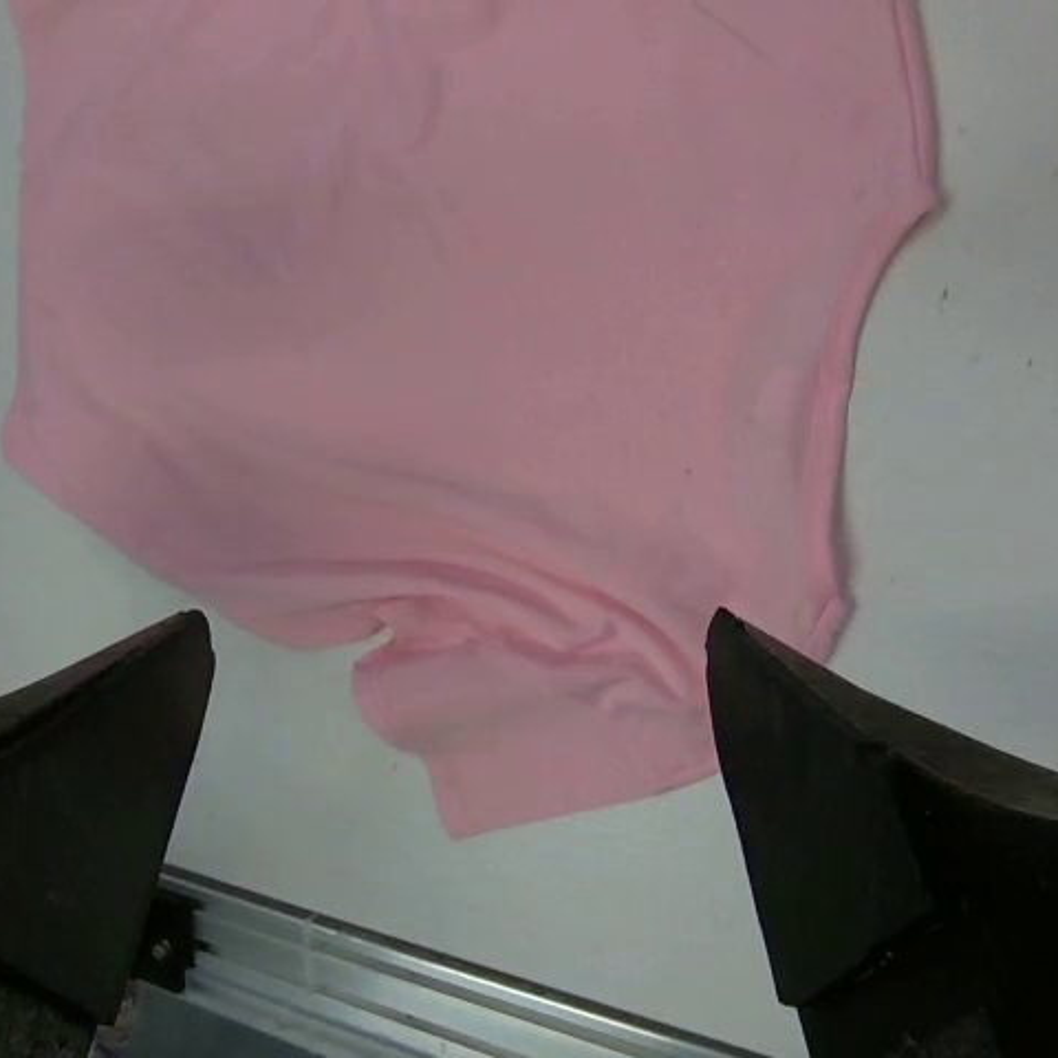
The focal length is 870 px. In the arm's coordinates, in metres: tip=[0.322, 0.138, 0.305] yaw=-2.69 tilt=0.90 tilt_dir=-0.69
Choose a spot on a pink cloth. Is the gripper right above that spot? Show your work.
Pink cloth: at (446, 314)
Going straight down, the gripper lands at: (770, 515)
Error right in the picture: about -0.173 m
Error up in the picture: about 0.104 m
Picture right, in the arm's axes = (cos(yaw), sin(yaw)) = (cos(-2.69), sin(-2.69)) = (-0.900, -0.436)
Picture up, in the arm's axes = (-sin(yaw), cos(yaw)) = (0.436, -0.900)
Move = error right * picture right + error up * picture up = -0.173 * (-0.900, -0.436) + 0.104 * (0.436, -0.900) = (0.201, -0.018) m
Target = tip + move = (0.322, 0.138) + (0.201, -0.018) = (0.523, 0.120) m
Length of the move = sqrt(0.201^2 + (-0.018)^2) = 0.202 m
Lined up (within 0.02 m)? 0.202 >= 0.02, so no
